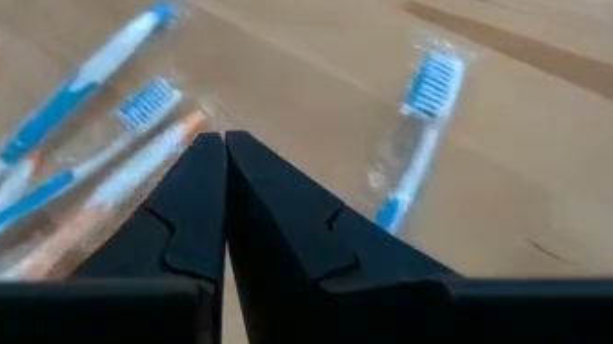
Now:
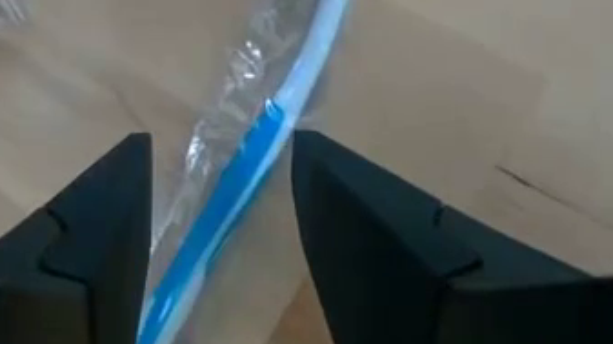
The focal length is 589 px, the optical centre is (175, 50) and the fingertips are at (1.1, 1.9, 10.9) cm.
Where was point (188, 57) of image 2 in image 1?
[340, 168]
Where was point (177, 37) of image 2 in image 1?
[333, 156]
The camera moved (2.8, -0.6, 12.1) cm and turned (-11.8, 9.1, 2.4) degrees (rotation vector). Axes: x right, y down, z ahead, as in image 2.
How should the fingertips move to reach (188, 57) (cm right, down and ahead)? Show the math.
Same point in image 1: (340, 168)
Lens distortion: small
Corrected for the turn = (340, 168) rotated by (11.8, -9.1, -2.4) degrees = (242, 39)
Disparity in x = 242 − 188 = 54 px
Pixels from centre = 242 − 175 = 67 px
Depth = (focal length × move right − pixels from centre × move ahead) ÷ disparity = (589 × 2.8 − 67 × 12.1) ÷ 54 = (1649.2 − 810.7) ÷ 54 = 838.5 ÷ 54 = 15.5 cm
Right of the camera = (x − centre x) × depth ÷ focal length = (188 − 175) × 15.5 ÷ 589 = 0.3 cm
Down from the camera = (y − centre y) × depth ÷ focal length = (57 − 50) × 15.5 ÷ 589 = 0.2 cm
Offset = (right, down, depth) − fingertips = (0.3, 0.2, 15.5) − (1.1, 1.9, 10.9) = (-0.8, -1.7, 4.6) cm
Would the fingertips close on that exact spot? no
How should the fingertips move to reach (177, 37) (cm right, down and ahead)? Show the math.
Same point in image 1: (333, 156)
Lens distortion: small
Corrected for the turn = (333, 156) rotated by (11.8, -9.1, -2.4) degrees = (236, 28)
Disparity in x = 236 − 177 = 59 px
Pixels from centre = 236 − 175 = 61 px
Depth = (focal length × move right − pixels from centre × move ahead) ÷ disparity = (589 × 2.8 − 61 × 12.1) ÷ 59 = (1649.2 − 738.1) ÷ 59 = 911.1 ÷ 59 = 15.4 cm
Right of the camera = (x − centre x) × depth ÷ focal length = (177 − 175) × 15.4 ÷ 589 = 0.1 cm
Down from the camera = (y − centre y) × depth ÷ focal length = (37 − 50) × 15.4 ÷ 589 = -0.3 cm
Offset = (right, down, depth) − fingertips = (0.1, -0.3, 15.4) − (1.1, 1.9, 10.9) = (-1.0, -2.2, 4.5) cm
Would the fingertips close on that exact spot? no
